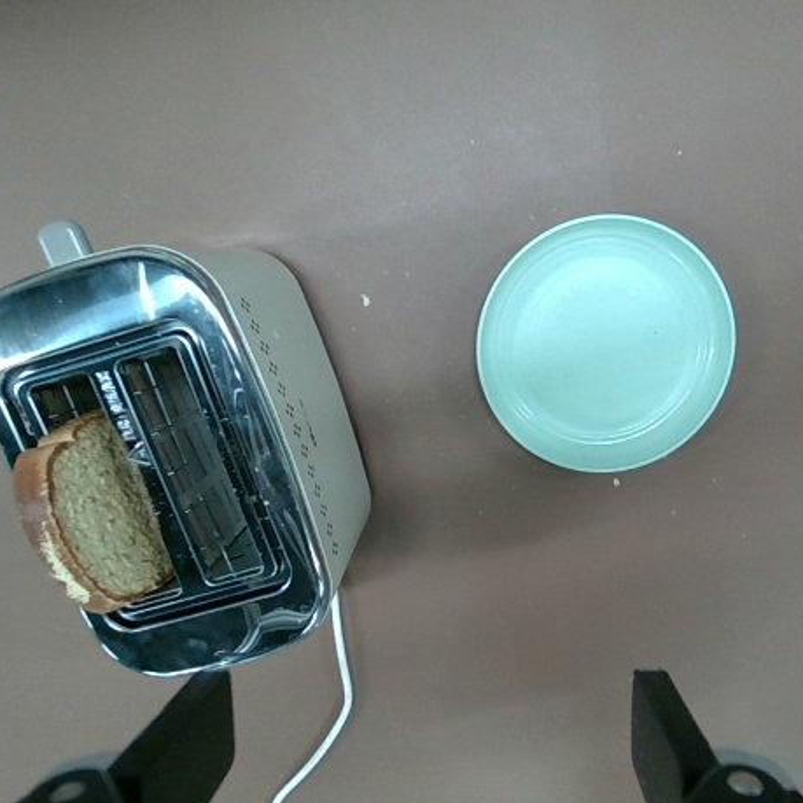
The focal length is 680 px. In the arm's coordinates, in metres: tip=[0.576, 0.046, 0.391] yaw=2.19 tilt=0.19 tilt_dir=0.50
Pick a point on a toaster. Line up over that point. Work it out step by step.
Toaster: at (198, 349)
Spot straight below the gripper: (475, 369)
Gap right in the image ~ -0.143 m
Gap up in the image ~ 0.049 m
Image right, in the arm's axes = (cos(yaw), sin(yaw)) = (cos(2.19), sin(2.19)) = (-0.580, 0.814)
Image up, in the arm's axes = (-sin(yaw), cos(yaw)) = (-0.814, -0.580)
Move = gap right * image right + gap up * image up = -0.143 * (-0.580, 0.814) + 0.049 * (-0.814, -0.580) = (0.043, -0.145) m
Goal = tip + move = (0.576, 0.046) + (0.043, -0.145) = (0.619, -0.099) m
Length of the move = sqrt(0.043**2 + (-0.145)**2) = 0.151 m
Lined up before moving (within 0.02 m)? 0.151 >= 0.02, so no
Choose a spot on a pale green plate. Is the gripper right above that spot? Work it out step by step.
Pale green plate: at (606, 340)
Spot straight below the gripper: (475, 369)
Gap right in the image ~ 0.104 m
Gap up in the image ~ 0.023 m
Image right, in the arm's axes = (cos(yaw), sin(yaw)) = (cos(2.19), sin(2.19)) = (-0.580, 0.814)
Image up, in the arm's axes = (-sin(yaw), cos(yaw)) = (-0.814, -0.580)
Move = gap right * image right + gap up * image up = 0.104 * (-0.580, 0.814) + 0.023 * (-0.814, -0.580) = (-0.079, 0.071) m
Goal = tip + move = (0.576, 0.046) + (-0.079, 0.071) = (0.497, 0.117) m
Length of the move = sqrt((-0.079)**2 + 0.071**2) = 0.106 m
Lined up (within 0.02 m)? 0.106 >= 0.02, so no
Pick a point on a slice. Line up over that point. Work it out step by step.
Slice: at (90, 520)
Spot straight below the gripper: (475, 369)
Gap right in the image ~ -0.203 m
Gap up in the image ~ -0.038 m
Image right, in the arm's axes = (cos(yaw), sin(yaw)) = (cos(2.19), sin(2.19)) = (-0.580, 0.814)
Image up, in the arm's axes = (-sin(yaw), cos(yaw)) = (-0.814, -0.580)
Move = gap right * image right + gap up * image up = -0.203 * (-0.580, 0.814) + (-0.038) * (-0.814, -0.580) = (0.149, -0.143) m
Goal = tip + move = (0.576, 0.046) + (0.149, -0.143) = (0.725, -0.097) m
Length of the move = sqrt(0.149**2 + (-0.143)**2) = 0.207 m
Lined up before moving (within 0.02 m)? 0.207 >= 0.02, so no
